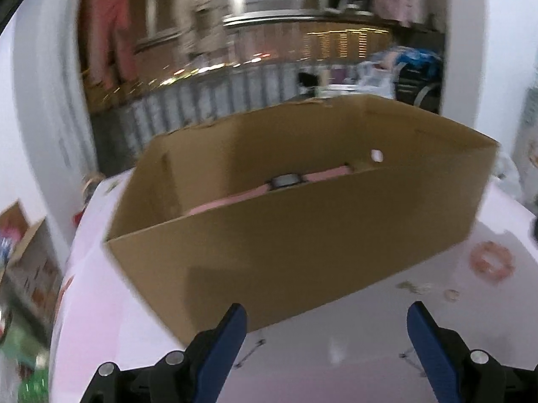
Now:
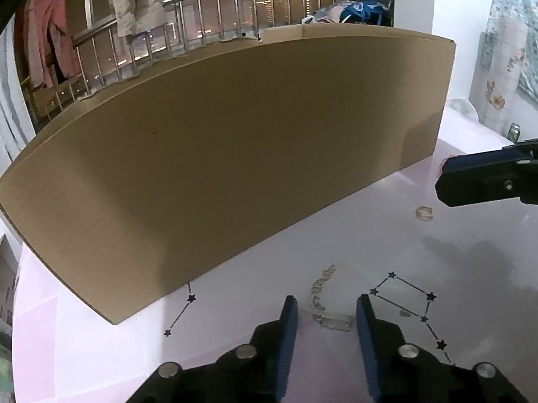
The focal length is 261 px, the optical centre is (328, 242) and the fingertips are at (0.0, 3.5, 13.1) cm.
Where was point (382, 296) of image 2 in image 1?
[408, 359]
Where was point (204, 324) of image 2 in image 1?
[270, 363]
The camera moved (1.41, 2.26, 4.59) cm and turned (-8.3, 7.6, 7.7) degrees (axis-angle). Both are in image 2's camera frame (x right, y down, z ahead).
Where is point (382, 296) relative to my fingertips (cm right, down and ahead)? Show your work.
In image 1: (408, 359)
Lens distortion: too large to triangulate
Depth by eye: about 13.2 cm
Right of the camera = (x - centre x) * depth / focal length = (382 - 328) * 13.2 / 261 = 2.7 cm
Down from the camera = (y - centre y) * depth / focal length = (296 - 242) * 13.2 / 261 = 2.7 cm
From the fingertips = (right, down, depth) - fingertips = (2.7, 2.7, 13.2) - (0.0, 3.5, 13.1) = (2.7, -0.8, 0.1) cm
If I closed now, would that point be between the fingertips? maybe
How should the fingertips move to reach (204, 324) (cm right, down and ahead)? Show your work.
In image 1: (270, 363)
Lens distortion: too large to triangulate
Depth by eye: about 12.2 cm
Right of the camera: about -6.6 cm
Down from the camera: about 4.4 cm
From the fingertips = (right, down, depth) - fingertips = (-6.6, 4.4, 12.2) - (0.0, 3.5, 13.1) = (-6.6, 0.9, -0.9) cm
If I closed now, would that point be between the fingertips? no
